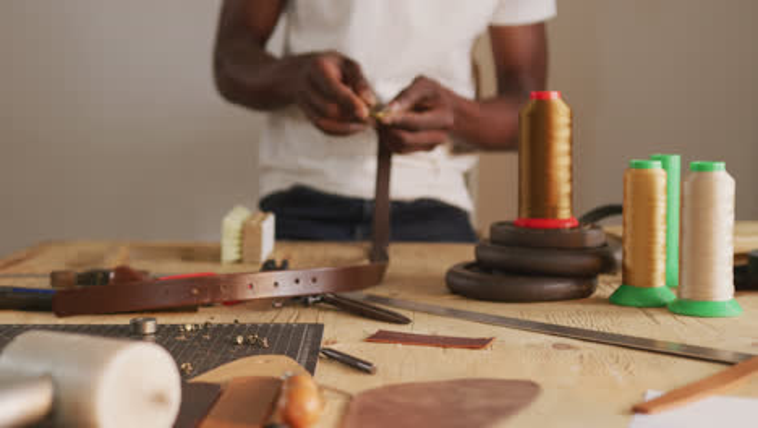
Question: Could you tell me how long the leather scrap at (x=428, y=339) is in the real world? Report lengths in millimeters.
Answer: 129 millimeters, roughly.

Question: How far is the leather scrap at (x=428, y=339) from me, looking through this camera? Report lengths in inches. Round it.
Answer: 47 inches, roughly.

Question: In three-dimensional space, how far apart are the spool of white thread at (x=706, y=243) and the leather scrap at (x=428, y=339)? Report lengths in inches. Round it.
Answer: Somewhere around 14 inches.

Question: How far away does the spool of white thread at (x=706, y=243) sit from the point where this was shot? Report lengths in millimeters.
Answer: 1288 millimeters from the camera.

